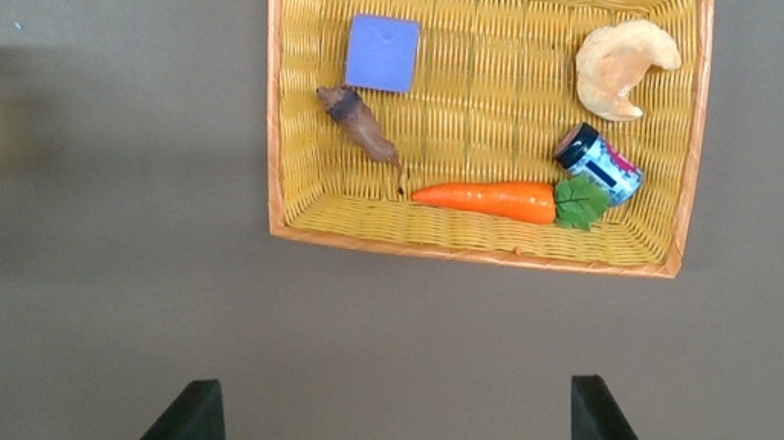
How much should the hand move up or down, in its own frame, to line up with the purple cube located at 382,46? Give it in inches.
You'd move 5.0 inches up.
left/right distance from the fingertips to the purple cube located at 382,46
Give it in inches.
Probably 1.4 inches to the left.
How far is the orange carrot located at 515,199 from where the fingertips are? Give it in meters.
Estimated at 0.426 meters.
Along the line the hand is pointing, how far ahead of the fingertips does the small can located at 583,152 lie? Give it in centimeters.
39.6 centimeters from the fingertips.
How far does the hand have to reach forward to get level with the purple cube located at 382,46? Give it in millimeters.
Estimated 384 millimeters.
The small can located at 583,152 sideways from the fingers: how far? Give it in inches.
About 5.9 inches to the right.
